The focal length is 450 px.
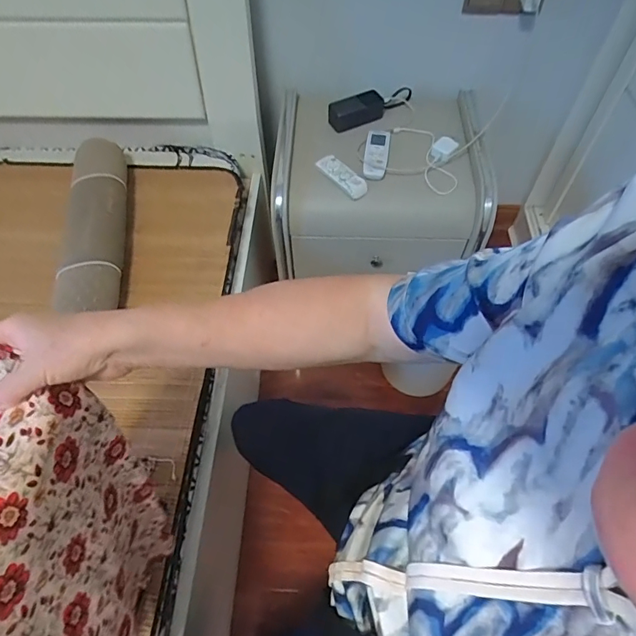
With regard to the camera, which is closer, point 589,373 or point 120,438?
point 589,373

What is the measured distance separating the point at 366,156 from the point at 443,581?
937mm

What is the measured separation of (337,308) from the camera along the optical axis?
0.385 m

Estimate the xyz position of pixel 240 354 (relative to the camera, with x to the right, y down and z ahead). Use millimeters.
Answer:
(-65, 31, 381)

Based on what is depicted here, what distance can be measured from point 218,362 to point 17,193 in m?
1.034

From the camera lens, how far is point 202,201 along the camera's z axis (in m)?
1.098

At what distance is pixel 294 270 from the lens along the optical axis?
3.855 ft

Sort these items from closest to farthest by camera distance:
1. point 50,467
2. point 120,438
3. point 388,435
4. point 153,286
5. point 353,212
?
point 50,467 → point 120,438 → point 388,435 → point 153,286 → point 353,212

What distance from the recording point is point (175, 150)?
3.829ft

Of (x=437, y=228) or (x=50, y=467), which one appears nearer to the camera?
(x=50, y=467)

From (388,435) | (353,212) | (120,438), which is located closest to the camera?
(120,438)

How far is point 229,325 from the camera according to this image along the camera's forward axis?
36.7 centimetres

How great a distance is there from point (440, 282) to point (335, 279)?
3.70 inches

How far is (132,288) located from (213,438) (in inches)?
13.94

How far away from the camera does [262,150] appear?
3.885 ft

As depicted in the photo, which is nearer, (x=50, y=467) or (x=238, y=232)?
(x=50, y=467)

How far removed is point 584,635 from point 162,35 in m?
1.176

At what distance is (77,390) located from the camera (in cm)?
38.0

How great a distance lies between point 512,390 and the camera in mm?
291

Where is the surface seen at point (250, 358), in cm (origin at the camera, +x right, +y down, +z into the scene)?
(-5.7, 3.5, 38.6)

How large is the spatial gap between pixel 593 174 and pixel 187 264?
1101 mm

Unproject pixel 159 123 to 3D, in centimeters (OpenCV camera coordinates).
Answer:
(-39.7, -48.7, 113.5)

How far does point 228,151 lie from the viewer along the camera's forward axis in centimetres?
116.9
